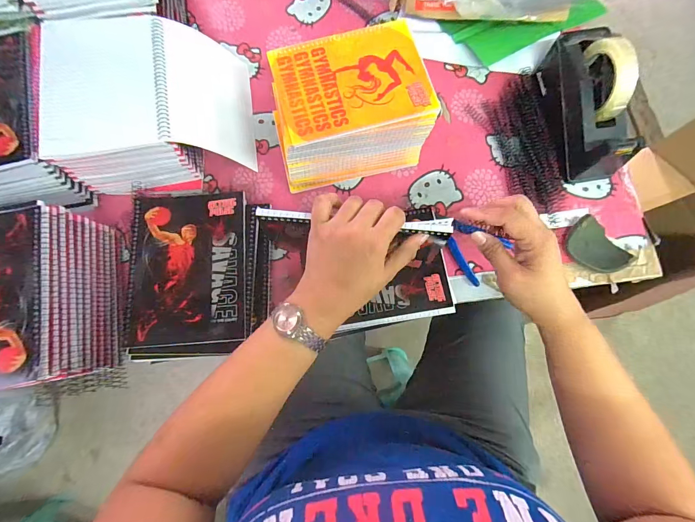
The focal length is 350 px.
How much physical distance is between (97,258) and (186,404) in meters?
0.291

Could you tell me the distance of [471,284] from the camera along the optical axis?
0.511 metres

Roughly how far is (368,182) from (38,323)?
17.73 inches

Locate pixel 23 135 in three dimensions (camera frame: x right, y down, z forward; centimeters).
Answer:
(-40.6, -15.7, 44.4)

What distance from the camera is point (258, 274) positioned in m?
0.481

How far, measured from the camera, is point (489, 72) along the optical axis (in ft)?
1.940

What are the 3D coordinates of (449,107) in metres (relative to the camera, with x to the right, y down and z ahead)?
(0.170, -0.256, 0.580)

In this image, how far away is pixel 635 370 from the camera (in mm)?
1239

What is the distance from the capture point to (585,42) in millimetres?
495

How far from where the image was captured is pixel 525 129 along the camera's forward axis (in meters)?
0.556

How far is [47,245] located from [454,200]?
1.766 ft

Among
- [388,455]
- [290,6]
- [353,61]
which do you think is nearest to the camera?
[388,455]

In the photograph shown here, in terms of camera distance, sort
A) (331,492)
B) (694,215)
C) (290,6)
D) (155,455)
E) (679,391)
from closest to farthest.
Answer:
(331,492) < (155,455) < (290,6) < (694,215) < (679,391)

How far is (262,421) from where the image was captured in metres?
0.318

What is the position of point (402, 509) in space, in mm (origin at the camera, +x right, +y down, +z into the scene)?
(38, 172, 239)

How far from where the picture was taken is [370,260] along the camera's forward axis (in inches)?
12.49

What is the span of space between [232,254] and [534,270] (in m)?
0.357

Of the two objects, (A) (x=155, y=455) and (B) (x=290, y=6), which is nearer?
(A) (x=155, y=455)

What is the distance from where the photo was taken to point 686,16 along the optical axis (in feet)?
4.916

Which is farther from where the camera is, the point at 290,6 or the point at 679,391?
the point at 679,391

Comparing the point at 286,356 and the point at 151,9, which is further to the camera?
the point at 151,9

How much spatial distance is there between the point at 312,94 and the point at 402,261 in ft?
0.880

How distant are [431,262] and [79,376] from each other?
461 mm
